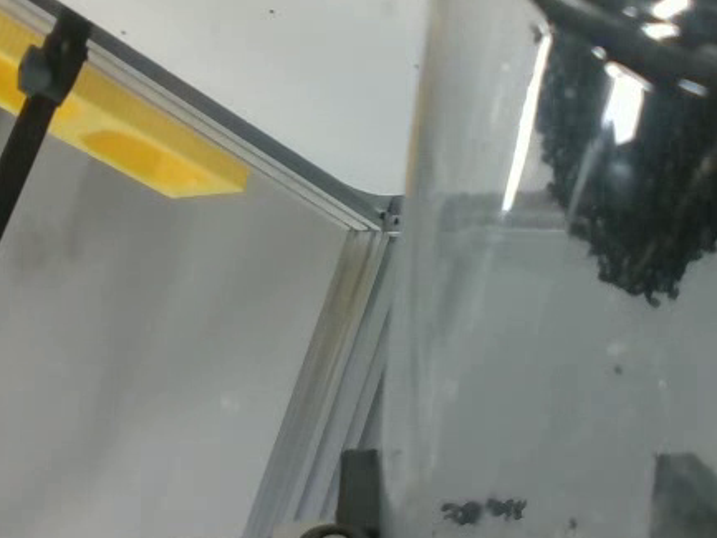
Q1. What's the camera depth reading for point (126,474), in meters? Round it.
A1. 1.3

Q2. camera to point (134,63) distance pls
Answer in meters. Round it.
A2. 0.9

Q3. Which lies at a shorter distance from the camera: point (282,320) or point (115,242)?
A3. point (282,320)

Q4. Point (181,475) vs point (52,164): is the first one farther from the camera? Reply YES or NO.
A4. NO

